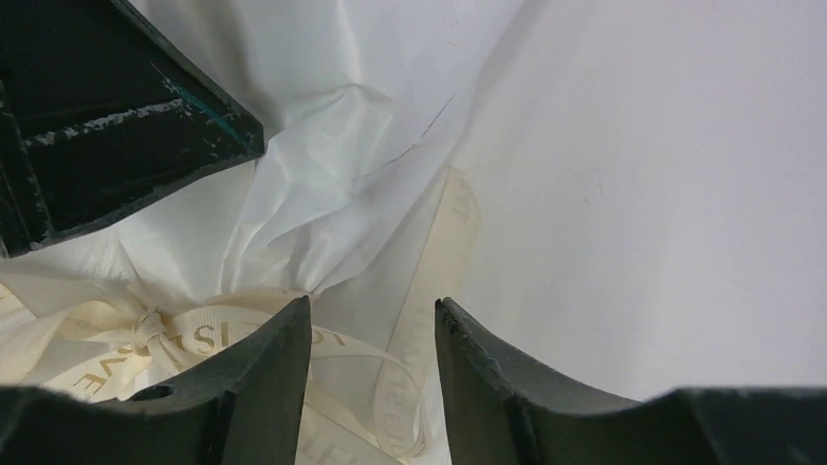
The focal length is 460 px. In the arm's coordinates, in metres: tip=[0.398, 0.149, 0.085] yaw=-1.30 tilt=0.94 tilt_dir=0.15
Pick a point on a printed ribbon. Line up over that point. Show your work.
Printed ribbon: pixel (122, 338)
Where the gripper would land: (349, 297)
Offset right in the image ≈ -0.086 m
Offset up in the image ≈ -0.011 m
Image right, in the arm's axes = (cos(yaw), sin(yaw)) = (cos(-1.30), sin(-1.30)) = (0.267, -0.964)
Image up, in the arm's axes = (-sin(yaw), cos(yaw)) = (0.964, 0.267)
Move = offset right * image right + offset up * image up = -0.086 * (0.267, -0.964) + (-0.011) * (0.964, 0.267) = (-0.034, 0.080) m
New position = tip + move = (0.398, 0.149) + (-0.034, 0.080) = (0.364, 0.229) m
Distance to move = sqrt((-0.034)^2 + 0.080^2) = 0.087 m
Lined up before the move (within 0.02 m)? 0.087 >= 0.02, so no
